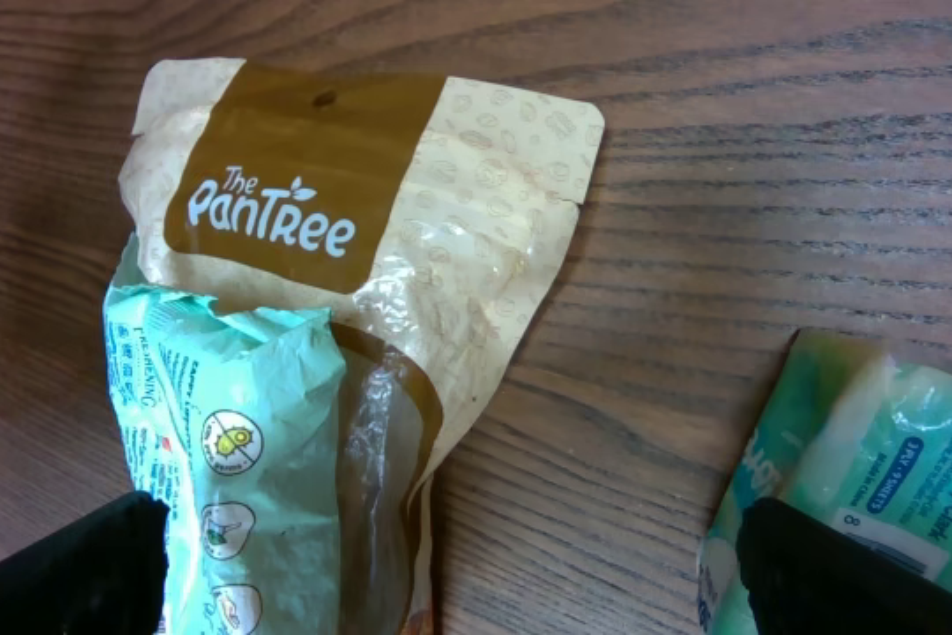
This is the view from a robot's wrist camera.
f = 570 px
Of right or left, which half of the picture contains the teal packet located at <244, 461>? left
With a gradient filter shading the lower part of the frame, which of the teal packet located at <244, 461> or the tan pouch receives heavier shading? the teal packet
